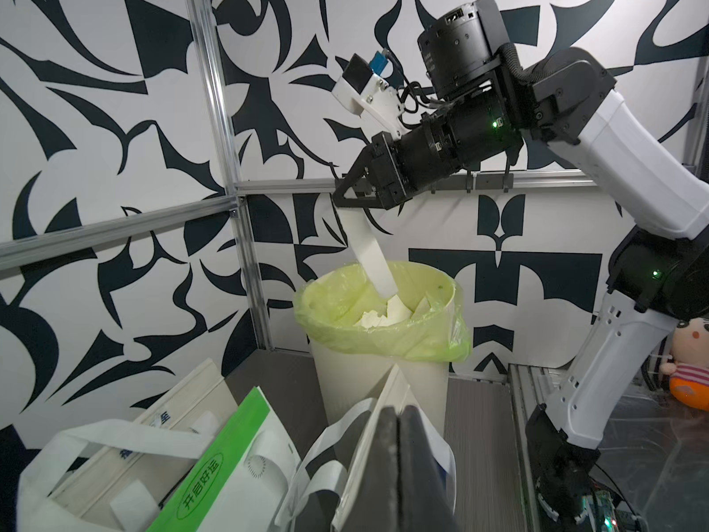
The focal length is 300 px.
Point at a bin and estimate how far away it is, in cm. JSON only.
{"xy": [355, 353], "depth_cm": 41.3}
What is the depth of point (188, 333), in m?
0.713
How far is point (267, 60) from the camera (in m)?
0.690
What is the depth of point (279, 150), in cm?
75.3
